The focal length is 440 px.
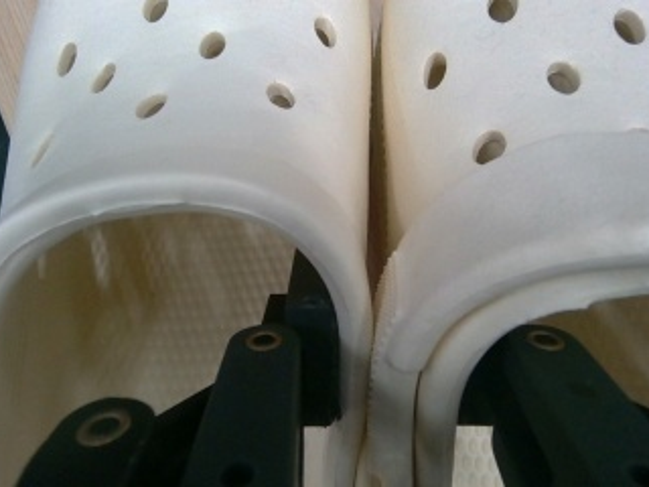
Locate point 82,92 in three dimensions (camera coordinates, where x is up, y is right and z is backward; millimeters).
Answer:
(30, -47, -87)

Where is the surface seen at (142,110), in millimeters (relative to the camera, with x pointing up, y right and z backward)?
(25, -34, -83)

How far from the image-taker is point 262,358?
0.07 metres

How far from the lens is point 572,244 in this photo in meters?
0.06

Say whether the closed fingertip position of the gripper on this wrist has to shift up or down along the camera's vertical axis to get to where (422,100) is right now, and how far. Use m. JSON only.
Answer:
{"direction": "up", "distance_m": 0.039}

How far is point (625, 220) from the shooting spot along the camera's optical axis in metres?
0.06

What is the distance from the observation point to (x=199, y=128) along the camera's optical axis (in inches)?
3.06

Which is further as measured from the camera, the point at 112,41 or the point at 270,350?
the point at 112,41

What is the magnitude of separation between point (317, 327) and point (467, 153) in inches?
1.75

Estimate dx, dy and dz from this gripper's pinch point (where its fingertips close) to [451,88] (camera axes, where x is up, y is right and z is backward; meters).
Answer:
(0.040, 0.015, 0.018)

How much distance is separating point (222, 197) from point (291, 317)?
0.95 inches

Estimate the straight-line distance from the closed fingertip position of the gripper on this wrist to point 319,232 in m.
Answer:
0.04

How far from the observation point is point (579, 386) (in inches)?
2.38

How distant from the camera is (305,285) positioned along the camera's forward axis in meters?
0.08

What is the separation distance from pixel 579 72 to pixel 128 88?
3.42 inches

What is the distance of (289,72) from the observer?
0.300 ft

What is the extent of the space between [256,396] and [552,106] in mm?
74

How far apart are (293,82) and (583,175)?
57mm

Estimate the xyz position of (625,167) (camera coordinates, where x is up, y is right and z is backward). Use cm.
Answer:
(1.1, 4.5, -6.4)

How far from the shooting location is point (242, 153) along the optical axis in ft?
0.25

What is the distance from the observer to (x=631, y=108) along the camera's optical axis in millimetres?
79

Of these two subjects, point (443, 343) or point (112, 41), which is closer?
point (443, 343)

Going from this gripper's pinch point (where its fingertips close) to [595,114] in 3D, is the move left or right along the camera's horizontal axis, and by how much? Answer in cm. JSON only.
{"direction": "right", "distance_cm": 3.8}

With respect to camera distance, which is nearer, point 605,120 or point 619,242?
point 619,242

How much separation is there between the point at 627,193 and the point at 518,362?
0.03m
